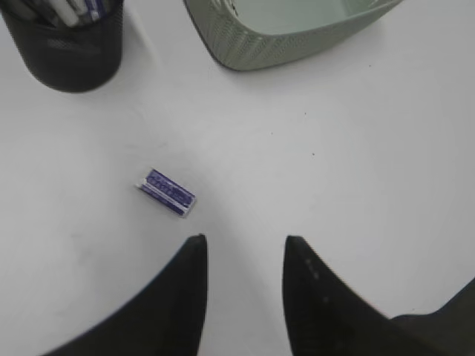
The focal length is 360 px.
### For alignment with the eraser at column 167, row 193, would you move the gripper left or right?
left

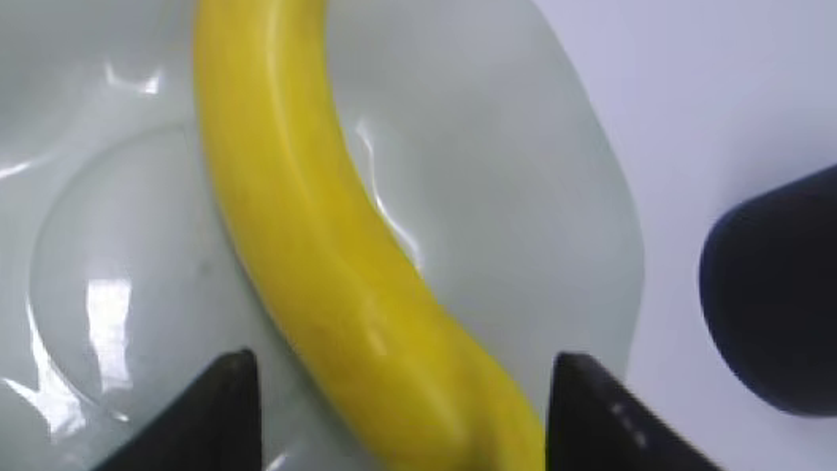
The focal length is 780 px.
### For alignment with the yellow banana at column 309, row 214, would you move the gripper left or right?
left

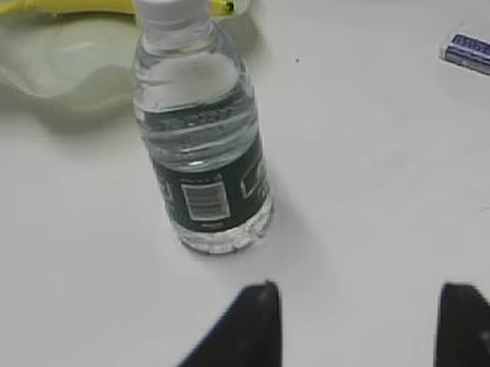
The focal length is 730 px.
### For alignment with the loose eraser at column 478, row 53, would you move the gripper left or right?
right

